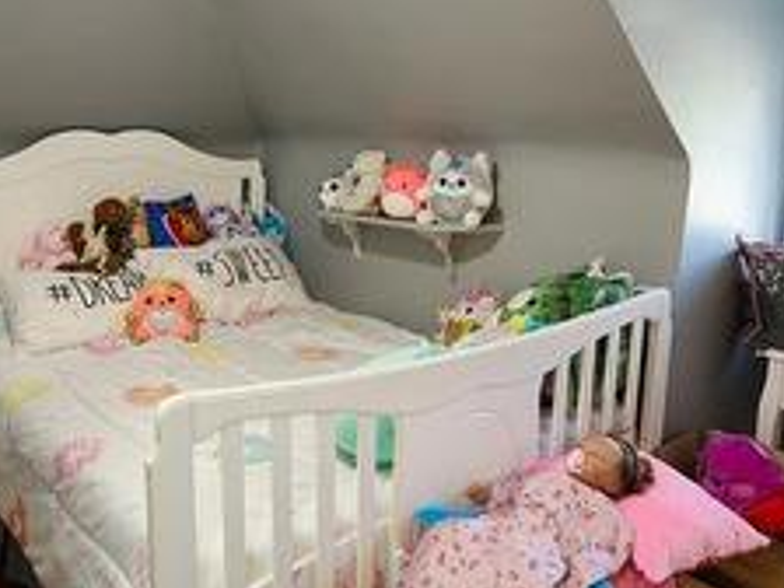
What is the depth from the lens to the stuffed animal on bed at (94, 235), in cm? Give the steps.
Edge pixels: (63, 235), (137, 234)
Real span across the line of sight ≈ 29.0 cm
Span in the image = sqrt((137 - 63)^2 + (235 - 234)^2) = 74 px
Focal length ≈ 790 px
Depth = focal length * real span / span in the image = 790 * 29.0 / 74 = 309.6 cm
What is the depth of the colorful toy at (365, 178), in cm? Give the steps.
Edge pixels: (368, 149), (355, 213)
Real span across the line of sight ≈ 24.4 cm
Span in the image = sqrt((368 - 355)^2 + (213 - 149)^2) = 65 px
Depth = focal length * real span / span in the image = 790 * 24.4 / 65 = 296.6 cm
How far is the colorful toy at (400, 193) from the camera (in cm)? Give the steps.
Edge pixels: (402, 159), (402, 220)
Real span across the line of sight ≈ 21.4 cm
Span in the image = 220 - 159 = 61 px
Depth = focal length * real span / span in the image = 790 * 21.4 / 61 = 277.1 cm
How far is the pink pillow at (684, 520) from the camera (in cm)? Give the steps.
Edge pixels: (650, 457), (767, 545)
Real span across the line of sight ≈ 29.2 cm
Span in the image = sqrt((767 - 650)^2 + (545 - 457)^2) = 146 px
Depth = focal length * real span / span in the image = 790 * 29.2 / 146 = 158.0 cm
